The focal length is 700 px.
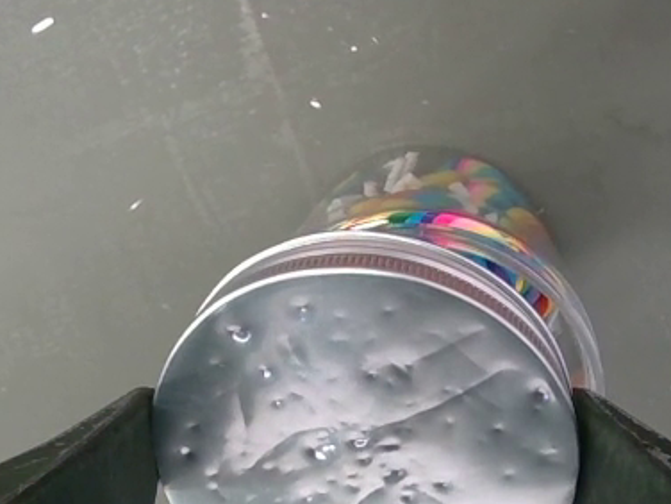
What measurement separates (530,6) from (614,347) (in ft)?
0.38

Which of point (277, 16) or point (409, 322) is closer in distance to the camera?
point (409, 322)

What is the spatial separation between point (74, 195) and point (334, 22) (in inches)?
4.24

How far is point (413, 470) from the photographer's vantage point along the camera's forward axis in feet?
0.41

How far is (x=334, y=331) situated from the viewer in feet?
0.39

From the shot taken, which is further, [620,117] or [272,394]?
[620,117]

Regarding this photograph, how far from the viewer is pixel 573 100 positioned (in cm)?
21.5

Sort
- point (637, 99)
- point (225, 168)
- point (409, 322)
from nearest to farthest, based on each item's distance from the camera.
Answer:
point (409, 322) < point (637, 99) < point (225, 168)

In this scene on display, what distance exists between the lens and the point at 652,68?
0.685 ft

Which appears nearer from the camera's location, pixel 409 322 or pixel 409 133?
pixel 409 322

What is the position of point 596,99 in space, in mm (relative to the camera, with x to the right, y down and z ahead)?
(80, -47, 214)

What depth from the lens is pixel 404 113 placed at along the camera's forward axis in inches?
8.85

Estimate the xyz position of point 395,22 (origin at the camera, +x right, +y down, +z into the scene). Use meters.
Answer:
(0.018, -0.069, 0.217)

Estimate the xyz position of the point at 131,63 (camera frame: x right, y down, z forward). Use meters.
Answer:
(-0.065, -0.060, 0.234)

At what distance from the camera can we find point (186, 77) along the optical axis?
0.763ft

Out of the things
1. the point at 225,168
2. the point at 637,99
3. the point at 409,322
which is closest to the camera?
the point at 409,322

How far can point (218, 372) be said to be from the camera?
0.13 metres

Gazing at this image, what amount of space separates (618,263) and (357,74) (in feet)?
0.34

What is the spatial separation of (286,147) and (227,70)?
3.0 centimetres

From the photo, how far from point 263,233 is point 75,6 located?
3.59 inches

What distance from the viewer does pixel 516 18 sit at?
21.1 cm

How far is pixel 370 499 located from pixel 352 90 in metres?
0.14

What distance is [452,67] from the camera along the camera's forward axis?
218mm
